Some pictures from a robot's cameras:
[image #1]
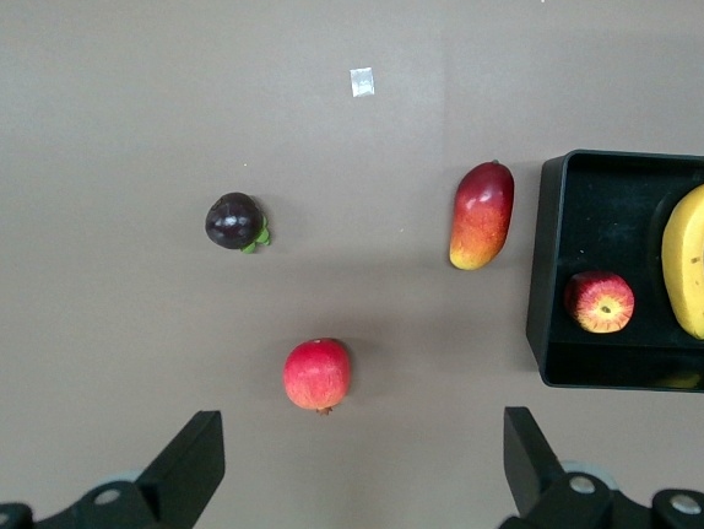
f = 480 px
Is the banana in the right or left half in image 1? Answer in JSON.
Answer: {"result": "right"}
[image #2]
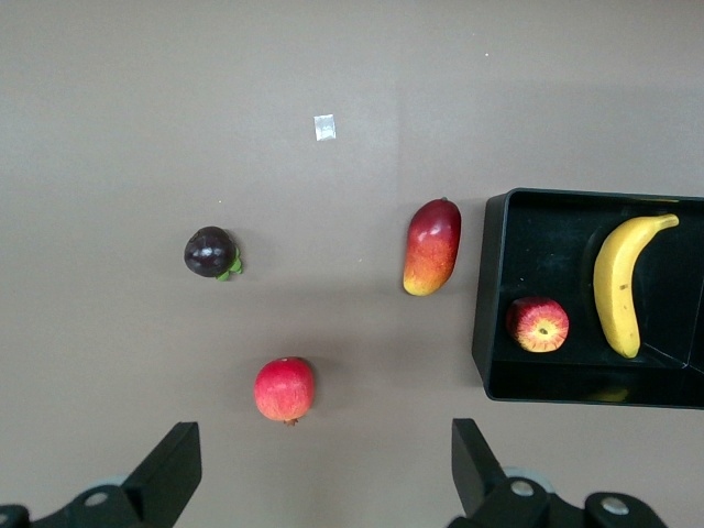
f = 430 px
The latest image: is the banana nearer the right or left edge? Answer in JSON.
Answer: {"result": "right"}
